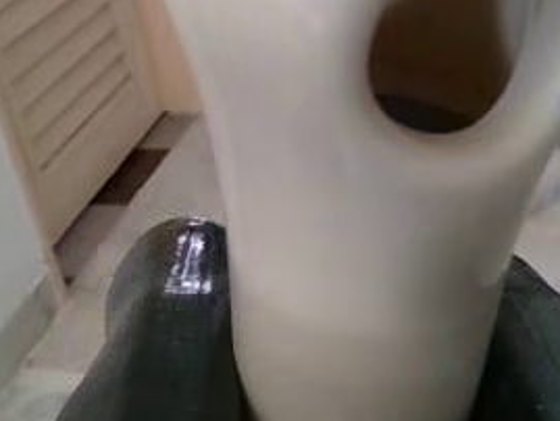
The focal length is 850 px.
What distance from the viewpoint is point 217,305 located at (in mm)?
74

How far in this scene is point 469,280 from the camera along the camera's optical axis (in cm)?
6.0

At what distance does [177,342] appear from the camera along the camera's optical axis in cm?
6.9

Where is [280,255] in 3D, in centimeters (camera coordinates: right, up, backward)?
(0.0, -0.3, -5.9)

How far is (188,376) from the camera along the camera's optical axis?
0.07 metres

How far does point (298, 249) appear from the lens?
2.29 inches

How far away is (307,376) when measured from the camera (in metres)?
0.06

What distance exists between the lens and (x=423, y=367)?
2.47 inches

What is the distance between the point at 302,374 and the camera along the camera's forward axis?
6.3 centimetres

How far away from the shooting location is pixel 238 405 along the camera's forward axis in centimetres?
6.8
